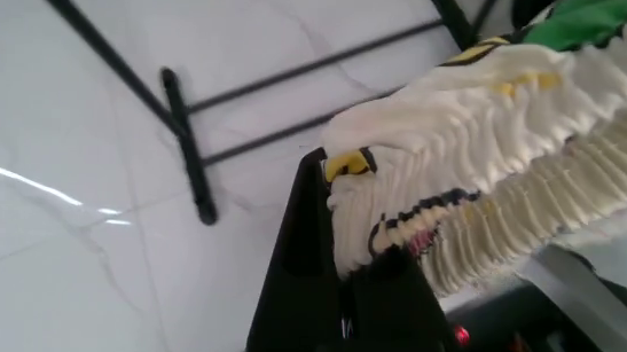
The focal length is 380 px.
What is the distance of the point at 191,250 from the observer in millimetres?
779

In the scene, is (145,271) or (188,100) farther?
(188,100)

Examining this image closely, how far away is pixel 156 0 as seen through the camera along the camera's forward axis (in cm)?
99.1

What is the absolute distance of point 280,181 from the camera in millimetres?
827

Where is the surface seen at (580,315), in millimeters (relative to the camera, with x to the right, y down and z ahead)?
(356, 187, 512)

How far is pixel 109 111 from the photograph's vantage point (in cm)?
88.9

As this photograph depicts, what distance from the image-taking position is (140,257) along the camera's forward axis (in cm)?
77.6

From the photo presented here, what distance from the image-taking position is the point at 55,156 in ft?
2.80

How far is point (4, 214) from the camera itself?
80.8 cm

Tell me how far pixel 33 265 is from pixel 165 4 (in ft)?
2.38

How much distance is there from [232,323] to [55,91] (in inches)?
28.77

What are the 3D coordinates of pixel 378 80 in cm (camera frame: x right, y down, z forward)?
(15.8, -23.1, 90.6)

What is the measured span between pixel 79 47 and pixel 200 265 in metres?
0.68

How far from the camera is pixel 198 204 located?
77.7cm

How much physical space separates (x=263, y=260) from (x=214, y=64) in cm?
50.4

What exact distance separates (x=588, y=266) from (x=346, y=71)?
615mm

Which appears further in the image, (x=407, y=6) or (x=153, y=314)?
(x=407, y=6)

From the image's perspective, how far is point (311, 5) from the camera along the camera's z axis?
0.98 metres

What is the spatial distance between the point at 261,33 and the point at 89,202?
584 mm

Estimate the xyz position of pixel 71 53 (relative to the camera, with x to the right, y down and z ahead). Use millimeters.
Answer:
(-638, -324, 942)
